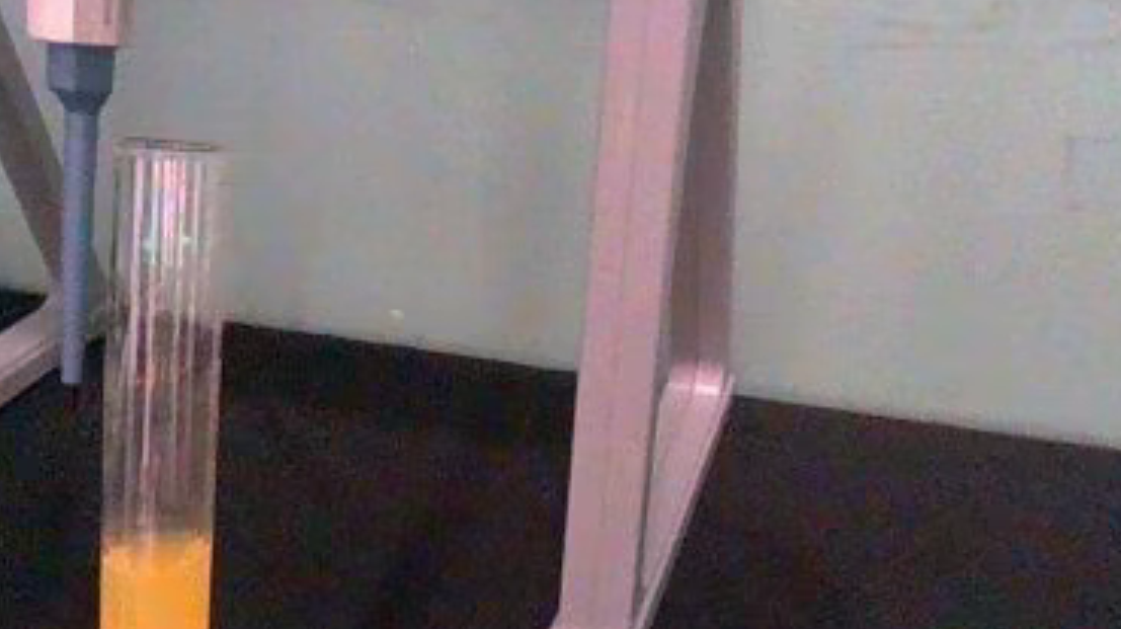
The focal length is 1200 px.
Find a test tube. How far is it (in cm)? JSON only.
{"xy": [165, 317], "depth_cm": 19.3}
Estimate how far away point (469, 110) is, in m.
0.463
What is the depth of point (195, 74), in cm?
49.1
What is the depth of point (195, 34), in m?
0.481
